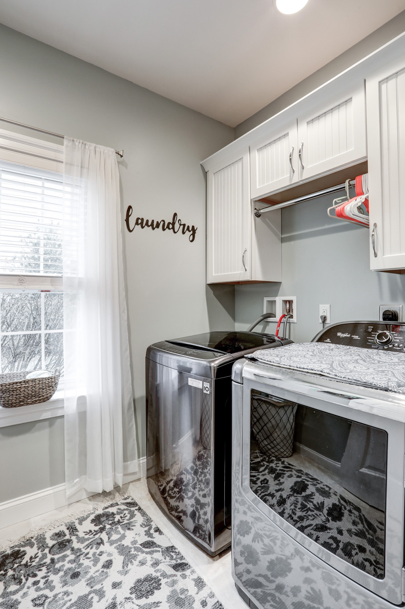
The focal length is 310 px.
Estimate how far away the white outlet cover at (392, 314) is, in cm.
157.3
